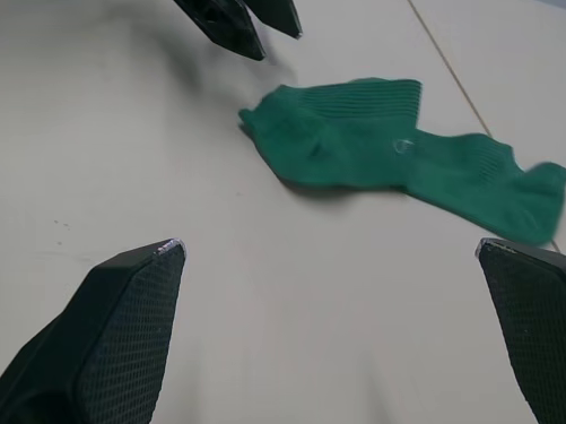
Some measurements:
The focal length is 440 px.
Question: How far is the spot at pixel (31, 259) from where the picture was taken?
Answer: 18.3 cm

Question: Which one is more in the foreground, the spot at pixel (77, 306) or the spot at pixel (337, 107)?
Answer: The spot at pixel (77, 306)

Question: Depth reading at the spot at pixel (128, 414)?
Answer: 7.1 cm

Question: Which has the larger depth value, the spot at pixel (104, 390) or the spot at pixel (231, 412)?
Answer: The spot at pixel (231, 412)

